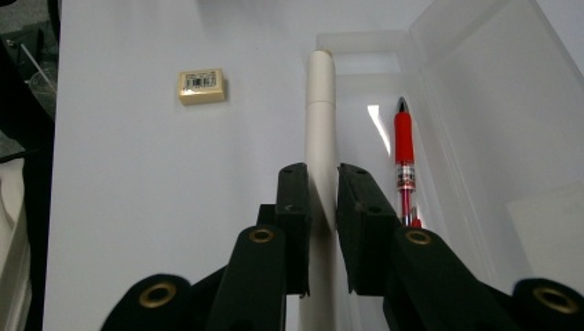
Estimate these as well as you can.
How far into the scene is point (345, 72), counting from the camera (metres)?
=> 0.241 m.
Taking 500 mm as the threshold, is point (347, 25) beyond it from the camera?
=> No.
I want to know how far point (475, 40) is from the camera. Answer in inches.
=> 7.0 in.
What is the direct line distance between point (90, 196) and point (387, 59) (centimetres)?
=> 24.3 cm.
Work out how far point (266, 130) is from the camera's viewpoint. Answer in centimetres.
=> 21.8 cm.
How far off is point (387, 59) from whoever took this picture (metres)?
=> 0.247 m.
